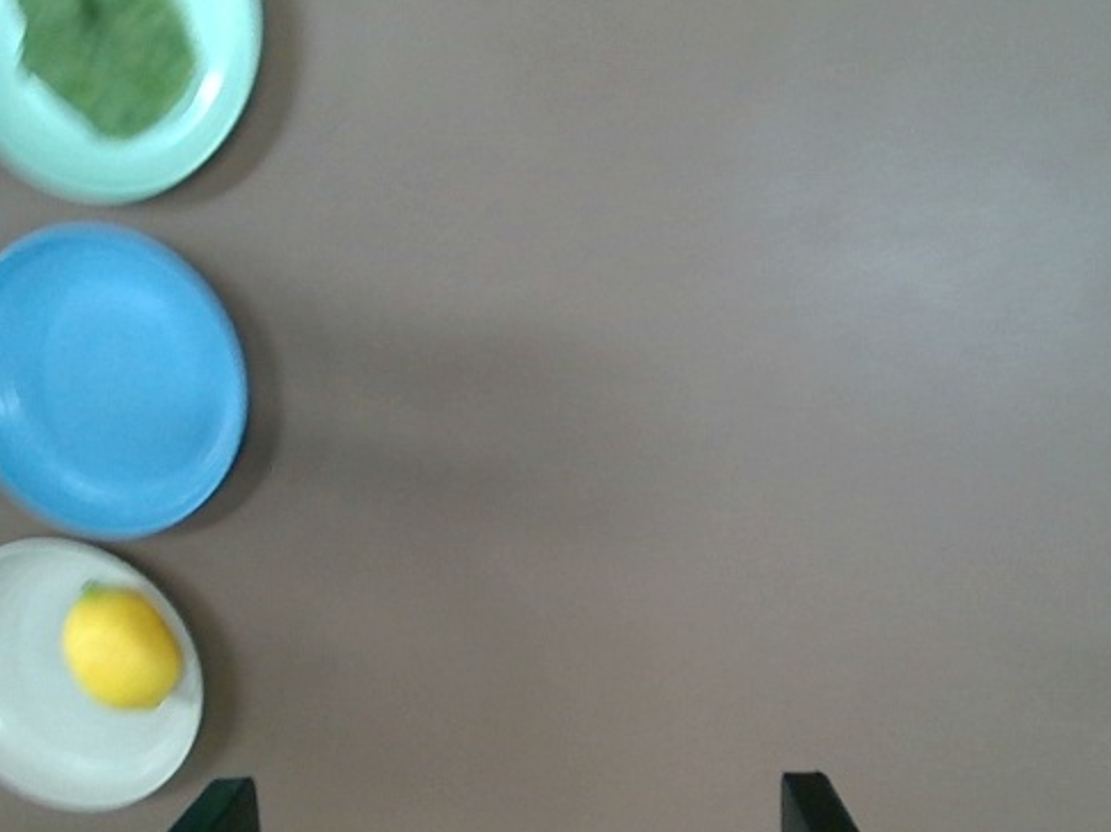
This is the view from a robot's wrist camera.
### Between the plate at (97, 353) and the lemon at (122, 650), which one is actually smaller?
The lemon

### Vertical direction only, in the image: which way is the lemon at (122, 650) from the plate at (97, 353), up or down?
Down

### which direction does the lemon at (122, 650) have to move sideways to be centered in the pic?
Right

